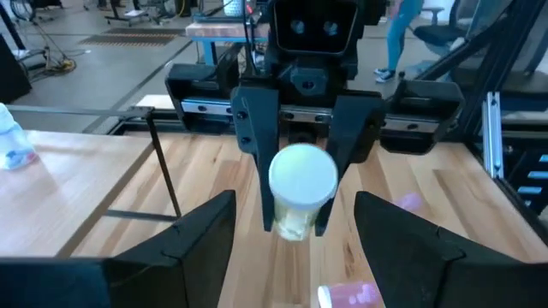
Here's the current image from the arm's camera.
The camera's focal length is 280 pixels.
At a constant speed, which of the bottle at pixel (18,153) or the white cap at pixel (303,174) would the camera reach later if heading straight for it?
the bottle
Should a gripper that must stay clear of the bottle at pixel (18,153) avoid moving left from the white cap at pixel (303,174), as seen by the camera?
yes
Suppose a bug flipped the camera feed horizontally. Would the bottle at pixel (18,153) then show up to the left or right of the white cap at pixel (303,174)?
right
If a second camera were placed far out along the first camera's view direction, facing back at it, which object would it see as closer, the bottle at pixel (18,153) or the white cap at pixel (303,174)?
the bottle
